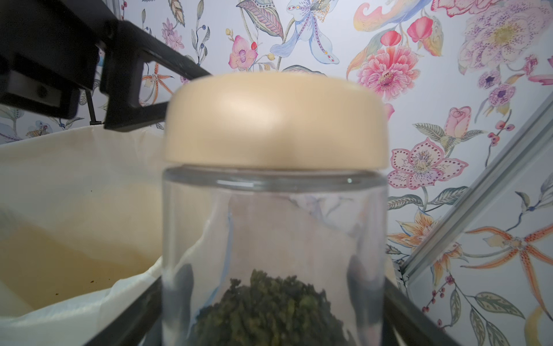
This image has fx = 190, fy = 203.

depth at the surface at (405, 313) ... 0.061 m.
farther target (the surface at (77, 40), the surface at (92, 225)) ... The surface at (92, 225).
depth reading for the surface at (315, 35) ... 0.506 m.
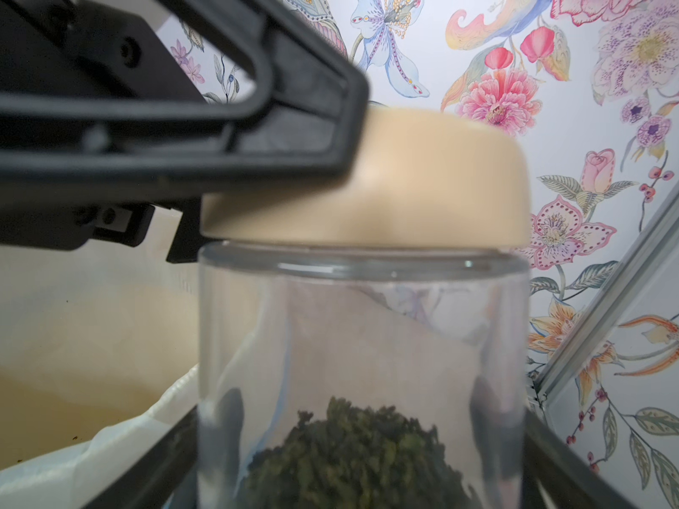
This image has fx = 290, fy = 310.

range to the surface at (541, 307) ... 0.584 m.
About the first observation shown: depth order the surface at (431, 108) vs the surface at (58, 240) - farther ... The surface at (431, 108).
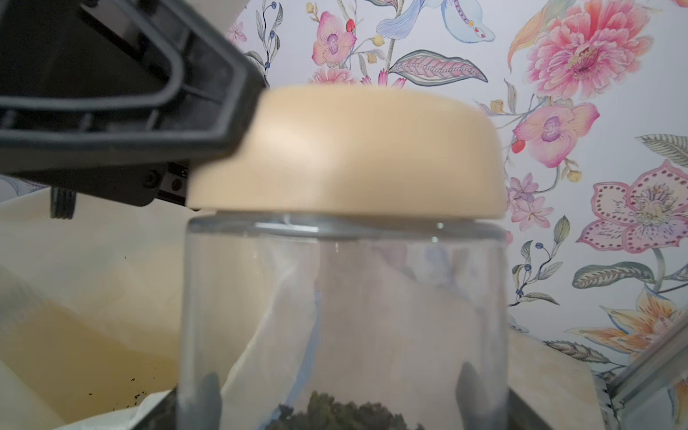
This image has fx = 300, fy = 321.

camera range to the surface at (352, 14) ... 0.551 m.
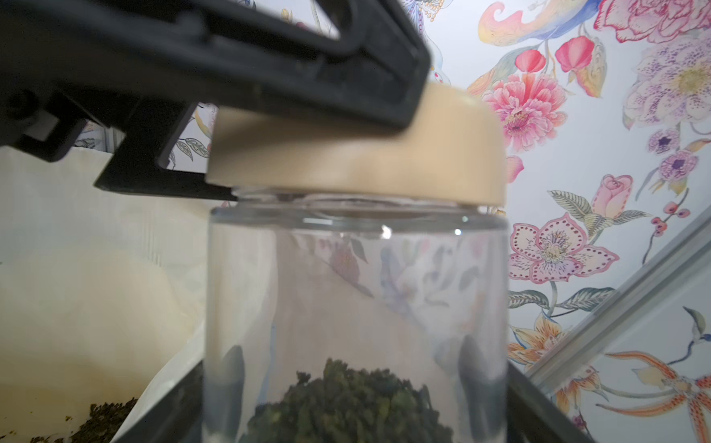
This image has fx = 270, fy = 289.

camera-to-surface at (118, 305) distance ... 0.301 m.
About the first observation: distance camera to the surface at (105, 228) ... 0.336 m.
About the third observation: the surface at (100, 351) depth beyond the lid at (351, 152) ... 0.287 m.
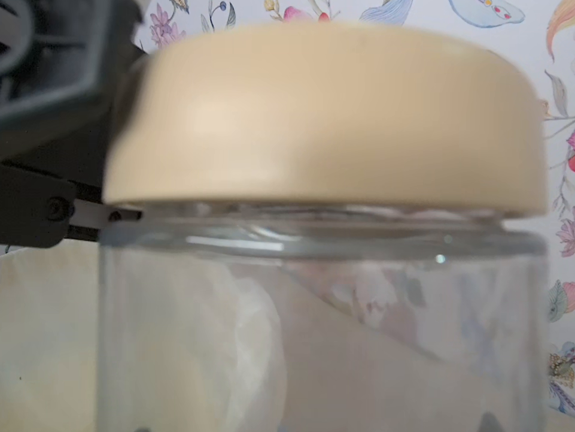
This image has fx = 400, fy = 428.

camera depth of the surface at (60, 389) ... 0.361 m.
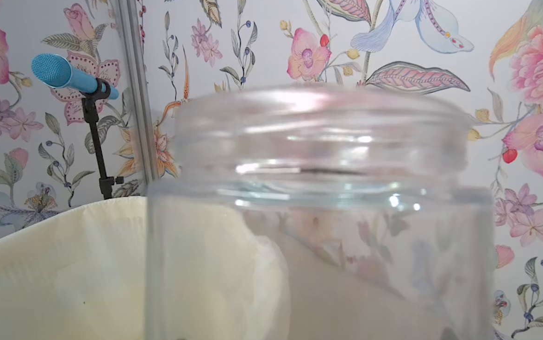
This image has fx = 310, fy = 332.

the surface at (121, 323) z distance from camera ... 0.381 m.
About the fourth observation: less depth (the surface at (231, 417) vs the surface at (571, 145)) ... The surface at (231, 417).
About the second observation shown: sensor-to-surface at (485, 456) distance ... 0.065 m.
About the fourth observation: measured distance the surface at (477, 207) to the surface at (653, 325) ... 0.628 m.
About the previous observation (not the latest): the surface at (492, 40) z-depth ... 0.453 m.
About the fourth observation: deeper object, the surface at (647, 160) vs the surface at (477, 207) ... The surface at (647, 160).
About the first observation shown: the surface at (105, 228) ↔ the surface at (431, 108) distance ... 0.736 m.
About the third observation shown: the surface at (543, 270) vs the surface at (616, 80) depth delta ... 0.136 m.
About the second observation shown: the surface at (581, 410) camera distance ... 0.541 m.
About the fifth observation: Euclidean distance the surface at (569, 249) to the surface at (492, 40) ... 0.257 m.
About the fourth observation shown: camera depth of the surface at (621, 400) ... 0.458 m.
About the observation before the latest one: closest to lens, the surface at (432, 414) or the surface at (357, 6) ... The surface at (432, 414).
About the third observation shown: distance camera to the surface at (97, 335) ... 0.329 m.
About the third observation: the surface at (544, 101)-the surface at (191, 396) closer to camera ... The surface at (191, 396).
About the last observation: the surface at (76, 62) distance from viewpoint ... 0.796 m.
